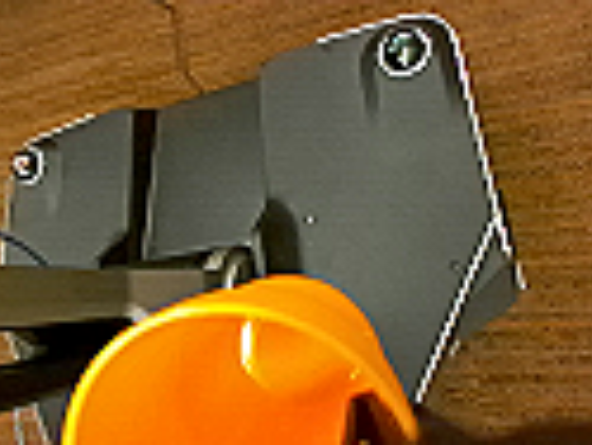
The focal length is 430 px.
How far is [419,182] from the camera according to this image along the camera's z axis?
42.0 cm

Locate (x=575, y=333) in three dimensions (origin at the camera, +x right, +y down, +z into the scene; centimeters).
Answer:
(34.8, 13.9, 51.6)

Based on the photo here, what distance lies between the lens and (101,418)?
12.2 centimetres

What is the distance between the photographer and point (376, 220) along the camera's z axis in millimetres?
425

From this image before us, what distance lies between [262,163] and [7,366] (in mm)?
334

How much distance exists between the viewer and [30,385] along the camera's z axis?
26.8 centimetres

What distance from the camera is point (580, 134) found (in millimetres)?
556

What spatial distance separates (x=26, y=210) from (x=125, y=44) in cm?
43.0

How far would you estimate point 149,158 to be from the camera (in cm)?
59.9

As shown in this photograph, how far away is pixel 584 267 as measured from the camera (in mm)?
515

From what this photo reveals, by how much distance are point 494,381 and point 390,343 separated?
27.6 centimetres

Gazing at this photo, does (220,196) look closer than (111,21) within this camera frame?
Yes

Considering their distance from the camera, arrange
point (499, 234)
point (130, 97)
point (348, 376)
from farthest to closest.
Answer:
1. point (130, 97)
2. point (499, 234)
3. point (348, 376)

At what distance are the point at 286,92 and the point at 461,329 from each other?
13.02 inches

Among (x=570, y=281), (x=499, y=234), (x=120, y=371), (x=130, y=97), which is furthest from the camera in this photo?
(x=130, y=97)

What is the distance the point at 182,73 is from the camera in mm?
819

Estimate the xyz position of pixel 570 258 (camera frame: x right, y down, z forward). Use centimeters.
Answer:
(34.1, 4.4, 51.5)

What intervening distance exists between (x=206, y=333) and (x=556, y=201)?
21.09 inches

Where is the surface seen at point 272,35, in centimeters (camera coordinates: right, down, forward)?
(-4.1, -33.0, 75.5)

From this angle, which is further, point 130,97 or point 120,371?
point 130,97

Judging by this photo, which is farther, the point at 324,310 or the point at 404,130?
the point at 404,130

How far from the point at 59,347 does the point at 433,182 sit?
0.35 metres

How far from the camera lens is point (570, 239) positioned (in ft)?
1.71
